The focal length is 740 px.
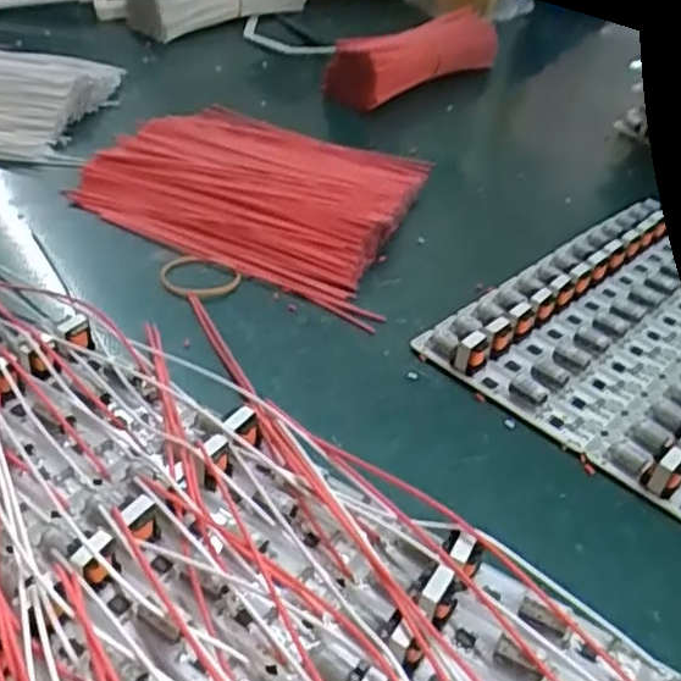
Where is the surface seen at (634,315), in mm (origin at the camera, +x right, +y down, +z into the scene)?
(120, -10, 305)

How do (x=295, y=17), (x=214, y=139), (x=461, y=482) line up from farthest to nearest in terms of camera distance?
(x=295, y=17) → (x=214, y=139) → (x=461, y=482)

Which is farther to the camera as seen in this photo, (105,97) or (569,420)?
(105,97)

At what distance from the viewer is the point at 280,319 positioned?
0.292 metres

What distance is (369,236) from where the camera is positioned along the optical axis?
325 mm

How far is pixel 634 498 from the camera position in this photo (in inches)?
9.29

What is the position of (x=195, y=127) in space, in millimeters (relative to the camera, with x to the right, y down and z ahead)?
(-79, -116, 405)

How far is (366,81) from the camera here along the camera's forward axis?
45.8 centimetres

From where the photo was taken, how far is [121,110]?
44.7cm

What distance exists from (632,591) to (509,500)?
0.042 metres

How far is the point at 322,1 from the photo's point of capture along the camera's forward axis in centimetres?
62.9

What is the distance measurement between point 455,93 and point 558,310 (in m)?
0.300

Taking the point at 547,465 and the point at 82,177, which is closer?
the point at 547,465

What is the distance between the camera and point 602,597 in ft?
0.678

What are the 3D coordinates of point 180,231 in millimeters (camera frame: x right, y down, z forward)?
(-74, -50, 340)

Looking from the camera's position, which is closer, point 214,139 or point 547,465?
point 547,465

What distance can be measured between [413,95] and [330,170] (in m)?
0.163

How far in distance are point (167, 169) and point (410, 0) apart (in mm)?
380

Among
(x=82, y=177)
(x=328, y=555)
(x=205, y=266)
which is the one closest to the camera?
(x=328, y=555)

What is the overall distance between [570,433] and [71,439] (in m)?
0.163

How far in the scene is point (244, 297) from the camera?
0.998 ft

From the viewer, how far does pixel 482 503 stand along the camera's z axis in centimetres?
22.9

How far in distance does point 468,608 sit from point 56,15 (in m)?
0.503
